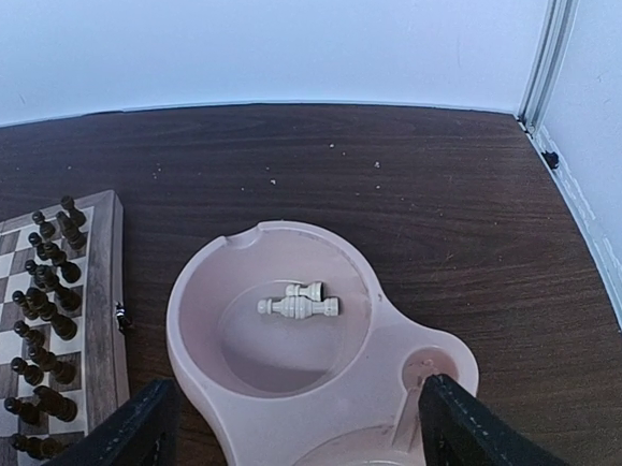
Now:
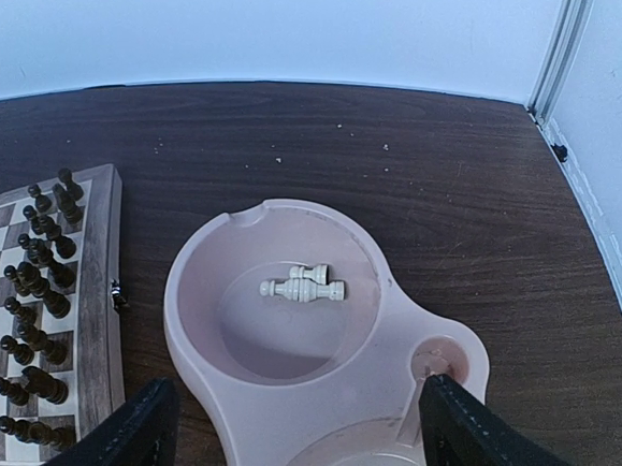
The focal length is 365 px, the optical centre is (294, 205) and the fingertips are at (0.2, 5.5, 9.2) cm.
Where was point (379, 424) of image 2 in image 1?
[373, 432]
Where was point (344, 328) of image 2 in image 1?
[339, 341]
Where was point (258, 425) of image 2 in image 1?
[258, 435]
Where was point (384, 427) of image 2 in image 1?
[378, 435]
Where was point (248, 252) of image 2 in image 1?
[245, 273]
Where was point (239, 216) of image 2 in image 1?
[235, 238]
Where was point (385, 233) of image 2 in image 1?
[377, 249]
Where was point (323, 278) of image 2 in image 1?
[318, 295]
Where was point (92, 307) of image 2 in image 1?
[98, 329]
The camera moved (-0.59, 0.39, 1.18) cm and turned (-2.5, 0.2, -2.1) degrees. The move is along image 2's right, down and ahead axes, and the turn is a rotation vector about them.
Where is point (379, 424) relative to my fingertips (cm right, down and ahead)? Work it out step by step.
Same point in image 1: (373, 432)
Lens distortion: too large to triangulate
Depth ~ 15.6 cm
Right of the camera ~ 4.3 cm
Down from the camera ~ 10.9 cm
From the fingertips = (right, down, depth) - fingertips = (4.3, 10.9, 15.6) - (0.2, 5.5, 9.2) = (4.1, 5.4, 6.4) cm
Between the fingers? no
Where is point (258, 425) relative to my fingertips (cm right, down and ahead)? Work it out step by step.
Same point in image 1: (258, 435)
Lens distortion: too large to triangulate
Depth ~ 15.5 cm
Right of the camera ~ -1.7 cm
Down from the camera ~ 10.7 cm
From the fingertips = (right, down, depth) - fingertips = (-1.7, 10.7, 15.5) - (0.2, 5.5, 9.2) = (-1.9, 5.2, 6.3) cm
Between the fingers? no
